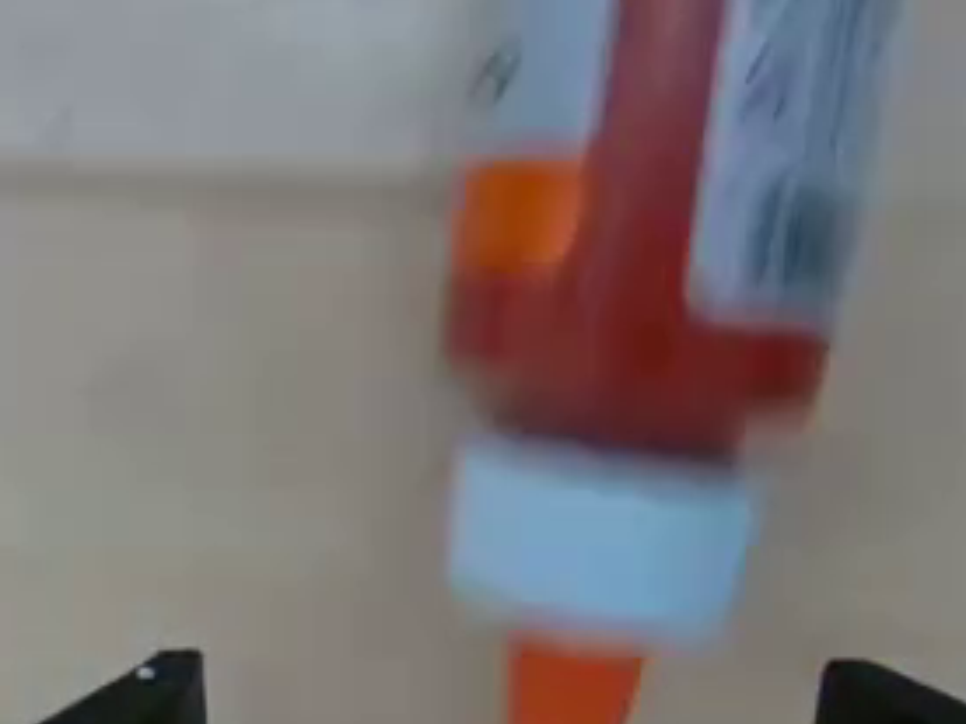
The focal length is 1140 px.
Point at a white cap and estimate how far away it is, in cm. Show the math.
Pixel: (600, 540)
Opposite edges: (452, 521), (743, 562)
Size in the image = sqrt((743 - 452)^2 + (562 - 521)^2) = 294 px
True size: about 2.3 cm
Depth = focal length * true size / size in the image = 1140 * 2.3 / 294 = 8.9 cm
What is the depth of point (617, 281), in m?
0.080
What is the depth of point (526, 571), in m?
0.089
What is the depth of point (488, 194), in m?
0.087
